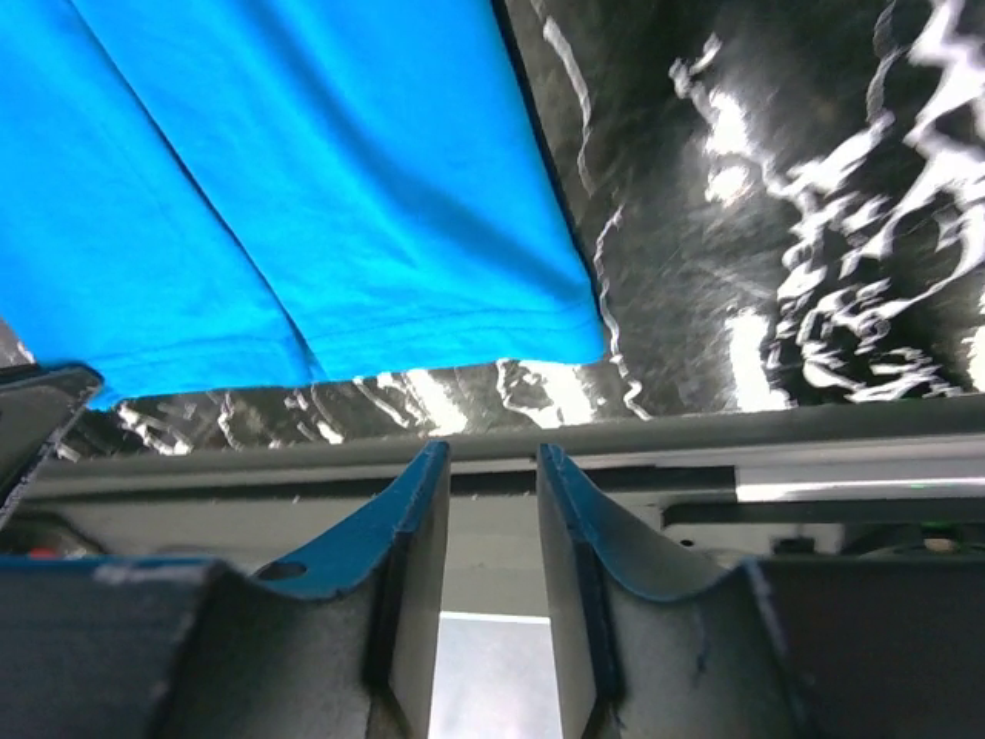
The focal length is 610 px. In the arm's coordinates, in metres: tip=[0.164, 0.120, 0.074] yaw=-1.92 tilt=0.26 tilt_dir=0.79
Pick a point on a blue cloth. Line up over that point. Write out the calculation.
Blue cloth: at (262, 191)
Where the gripper would land: (538, 307)
Error right in the image ≈ -0.088 m
Error up in the image ≈ 0.031 m
Image right, in the arm's axes = (cos(yaw), sin(yaw)) = (cos(-1.92), sin(-1.92)) = (-0.342, -0.940)
Image up, in the arm's axes = (-sin(yaw), cos(yaw)) = (0.940, -0.342)
Move = error right · image right + error up · image up = -0.088 · (-0.342, -0.940) + 0.031 · (0.940, -0.342) = (0.059, 0.072) m
Target = tip + move = (0.164, 0.120) + (0.059, 0.072) = (0.223, 0.192) m
Distance to move = √(0.059² + 0.072²) = 0.093 m
Lined up before moving (within 0.02 m)? 0.093 ≥ 0.02, so no
